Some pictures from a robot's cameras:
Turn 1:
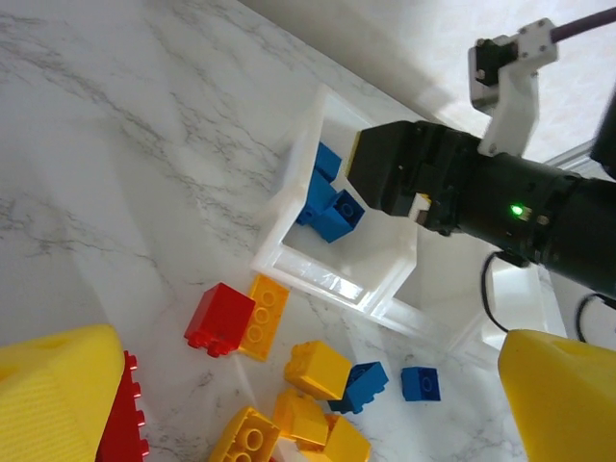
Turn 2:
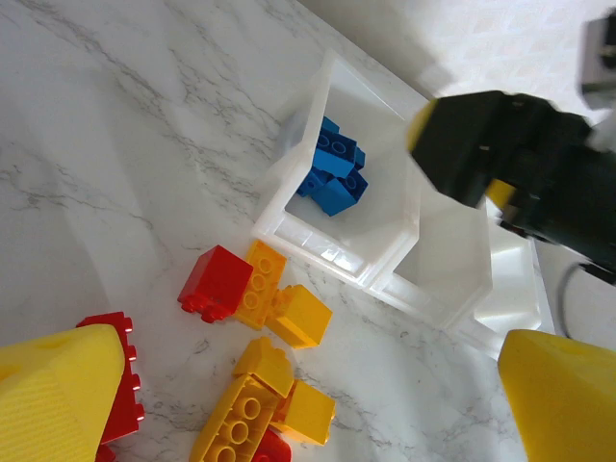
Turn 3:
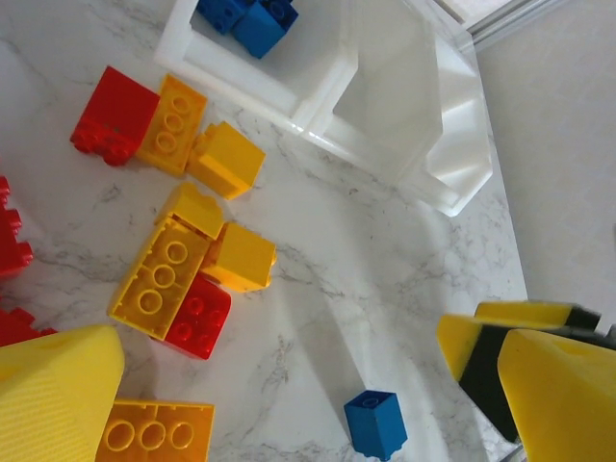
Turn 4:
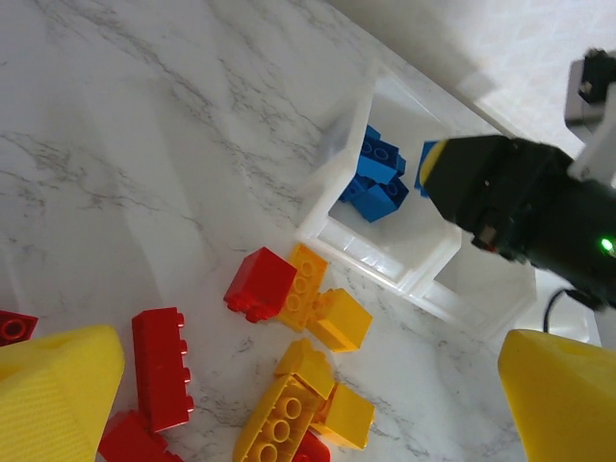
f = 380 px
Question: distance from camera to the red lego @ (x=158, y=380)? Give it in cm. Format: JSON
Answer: {"value_cm": 20.3}

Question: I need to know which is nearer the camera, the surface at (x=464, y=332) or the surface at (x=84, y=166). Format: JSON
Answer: {"value": "surface at (x=84, y=166)"}

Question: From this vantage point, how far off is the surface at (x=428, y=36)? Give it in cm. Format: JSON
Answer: {"value_cm": 53.6}

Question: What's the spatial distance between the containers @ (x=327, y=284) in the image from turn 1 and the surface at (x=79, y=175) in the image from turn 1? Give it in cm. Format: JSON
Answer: {"value_cm": 20.9}

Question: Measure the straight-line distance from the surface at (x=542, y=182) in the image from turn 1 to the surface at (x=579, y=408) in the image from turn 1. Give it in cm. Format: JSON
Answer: {"value_cm": 16.3}

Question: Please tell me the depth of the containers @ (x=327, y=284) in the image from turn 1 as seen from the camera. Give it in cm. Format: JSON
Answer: {"value_cm": 32.3}

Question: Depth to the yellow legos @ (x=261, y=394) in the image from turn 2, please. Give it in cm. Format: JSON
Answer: {"value_cm": 25.6}

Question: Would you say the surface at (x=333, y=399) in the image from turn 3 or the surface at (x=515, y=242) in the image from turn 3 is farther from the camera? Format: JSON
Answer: {"value": "surface at (x=515, y=242) in the image from turn 3"}

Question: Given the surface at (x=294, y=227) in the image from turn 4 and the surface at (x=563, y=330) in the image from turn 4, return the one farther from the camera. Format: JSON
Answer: {"value": "surface at (x=563, y=330) in the image from turn 4"}

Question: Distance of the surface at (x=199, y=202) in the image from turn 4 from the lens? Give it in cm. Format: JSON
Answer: {"value_cm": 28.6}

